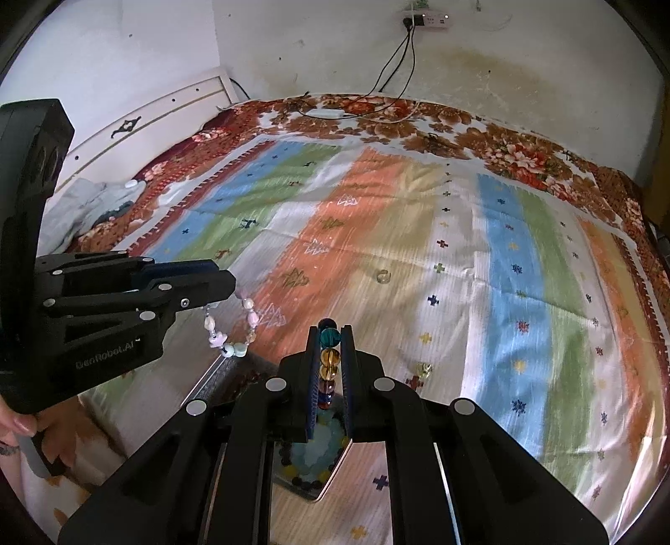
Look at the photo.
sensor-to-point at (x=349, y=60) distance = 76cm
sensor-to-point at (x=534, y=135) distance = 64cm
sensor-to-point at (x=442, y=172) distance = 55cm
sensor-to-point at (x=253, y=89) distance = 98cm
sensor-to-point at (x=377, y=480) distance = 18cm
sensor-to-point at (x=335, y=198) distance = 48cm
